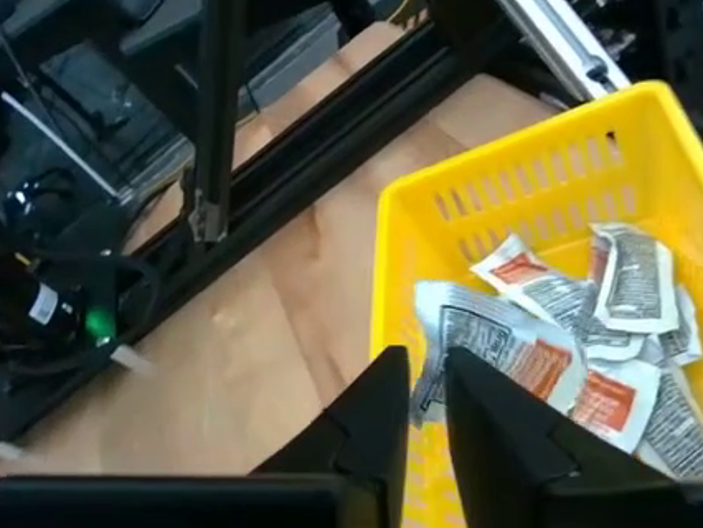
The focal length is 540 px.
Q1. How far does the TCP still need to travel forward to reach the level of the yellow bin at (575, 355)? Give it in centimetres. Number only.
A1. 6.7

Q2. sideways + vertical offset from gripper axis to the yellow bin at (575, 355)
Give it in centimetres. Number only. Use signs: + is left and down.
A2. (-5.6, 3.2)

